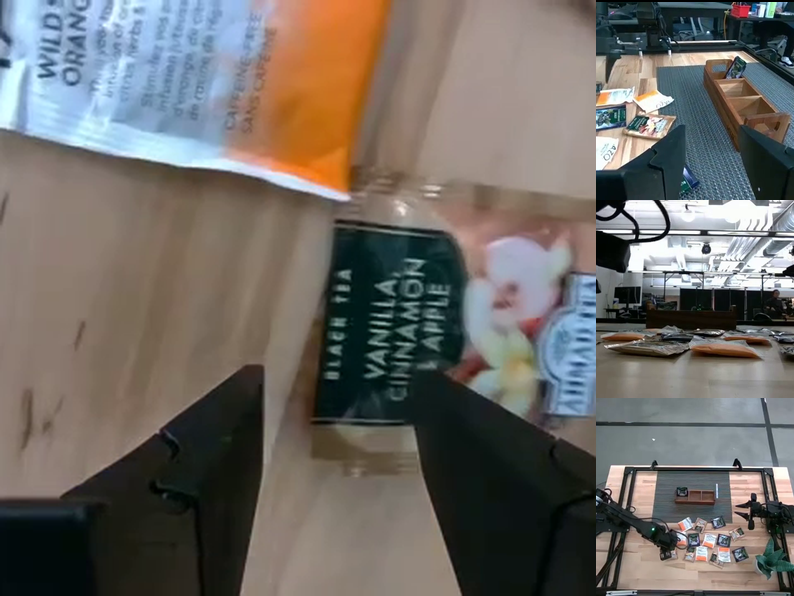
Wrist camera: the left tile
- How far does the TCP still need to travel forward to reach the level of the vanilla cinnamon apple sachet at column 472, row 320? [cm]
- Estimated 1.2 cm.
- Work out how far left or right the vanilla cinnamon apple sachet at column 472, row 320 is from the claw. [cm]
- Probably 2.7 cm right.
